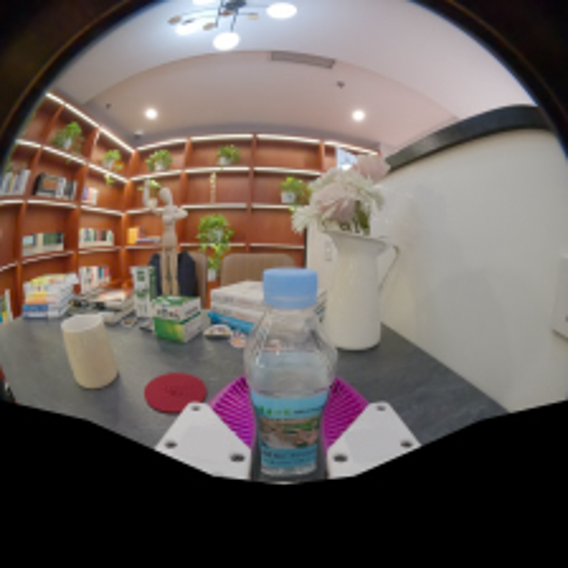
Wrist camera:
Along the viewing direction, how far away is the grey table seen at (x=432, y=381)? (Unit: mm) About 251 mm
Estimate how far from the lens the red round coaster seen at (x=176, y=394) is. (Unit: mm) About 229 mm
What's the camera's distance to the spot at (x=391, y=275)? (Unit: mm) About 490 mm
